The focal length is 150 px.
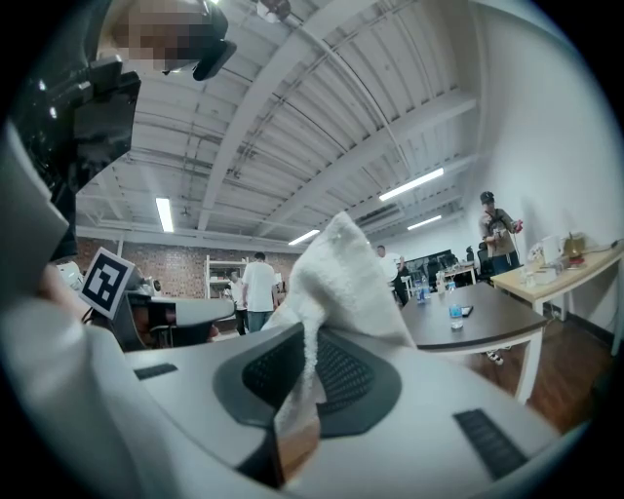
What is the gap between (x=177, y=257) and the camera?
2908mm

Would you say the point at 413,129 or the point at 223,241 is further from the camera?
the point at 223,241

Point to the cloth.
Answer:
(336, 282)

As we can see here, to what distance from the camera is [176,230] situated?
8.837 ft

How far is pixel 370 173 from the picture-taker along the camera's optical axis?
2.74 metres

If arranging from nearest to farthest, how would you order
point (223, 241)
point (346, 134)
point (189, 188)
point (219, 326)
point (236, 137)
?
point (236, 137), point (346, 134), point (189, 188), point (219, 326), point (223, 241)

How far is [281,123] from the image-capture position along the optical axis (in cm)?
153.1

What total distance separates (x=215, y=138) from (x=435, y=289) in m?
6.55

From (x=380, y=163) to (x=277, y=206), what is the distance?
7.982ft

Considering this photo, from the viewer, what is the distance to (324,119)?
1.56 m

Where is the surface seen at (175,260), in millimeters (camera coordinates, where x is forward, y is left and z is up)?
(2861, 3357, -327)

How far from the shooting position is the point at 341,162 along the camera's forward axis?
7.261 feet

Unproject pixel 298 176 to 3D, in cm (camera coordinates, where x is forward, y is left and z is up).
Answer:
(258.3, 25.2, 131.5)

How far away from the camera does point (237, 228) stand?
4106mm

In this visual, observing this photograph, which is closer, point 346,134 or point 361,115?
point 361,115

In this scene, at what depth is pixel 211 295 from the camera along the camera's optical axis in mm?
3077

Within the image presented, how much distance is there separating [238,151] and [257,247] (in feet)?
10.11

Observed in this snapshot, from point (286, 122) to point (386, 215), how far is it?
12.383 feet
